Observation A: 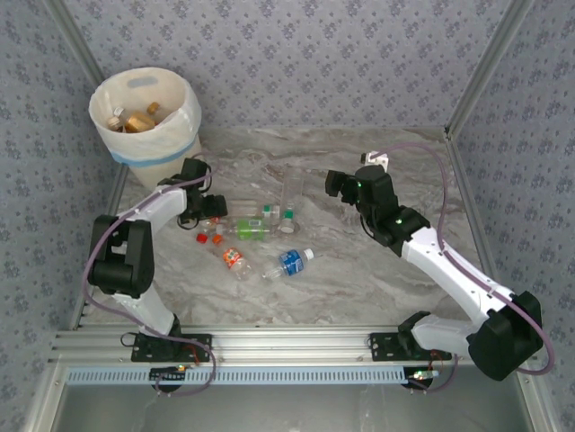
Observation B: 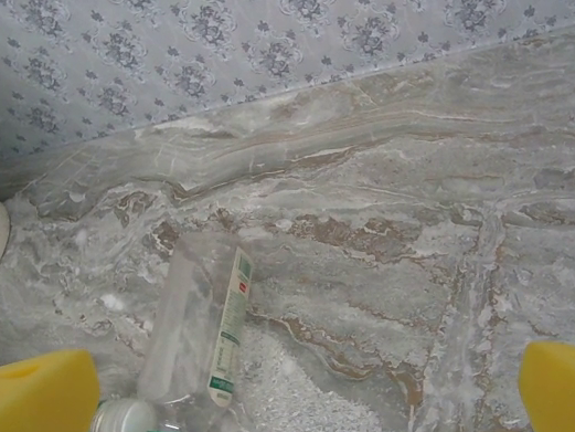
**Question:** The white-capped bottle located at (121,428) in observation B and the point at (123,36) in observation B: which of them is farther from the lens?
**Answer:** The point at (123,36) in observation B

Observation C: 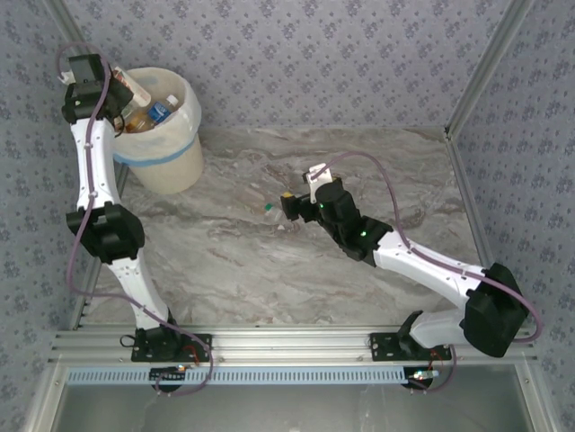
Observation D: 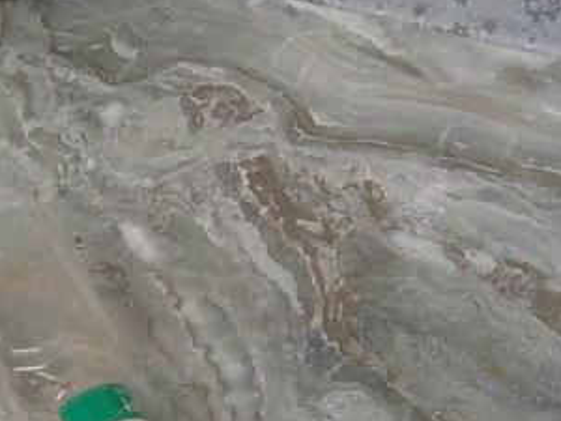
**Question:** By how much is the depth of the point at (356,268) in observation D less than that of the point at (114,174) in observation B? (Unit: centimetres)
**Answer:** 15.4 cm

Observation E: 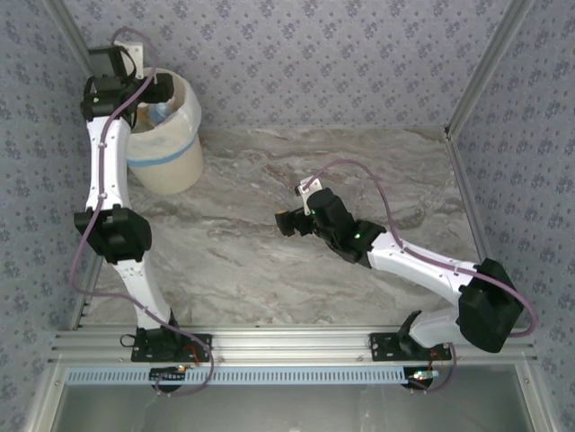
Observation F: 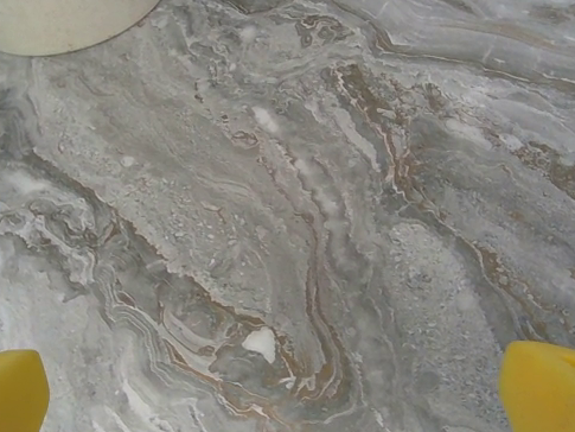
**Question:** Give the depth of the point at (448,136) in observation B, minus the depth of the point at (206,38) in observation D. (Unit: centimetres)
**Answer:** -11.2 cm

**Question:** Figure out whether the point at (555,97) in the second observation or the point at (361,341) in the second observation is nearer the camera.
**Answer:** The point at (361,341) in the second observation

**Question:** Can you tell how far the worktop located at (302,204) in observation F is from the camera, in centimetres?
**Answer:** About 33.0 cm

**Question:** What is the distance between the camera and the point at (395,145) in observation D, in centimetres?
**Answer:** About 45.7 cm

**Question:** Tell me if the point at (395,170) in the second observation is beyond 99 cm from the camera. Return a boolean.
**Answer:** False

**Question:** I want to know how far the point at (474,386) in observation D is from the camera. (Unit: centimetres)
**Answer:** About 35.2 cm

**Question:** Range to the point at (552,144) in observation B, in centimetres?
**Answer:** About 37.5 cm

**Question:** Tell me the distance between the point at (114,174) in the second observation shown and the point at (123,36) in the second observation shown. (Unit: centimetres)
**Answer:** About 16.5 cm

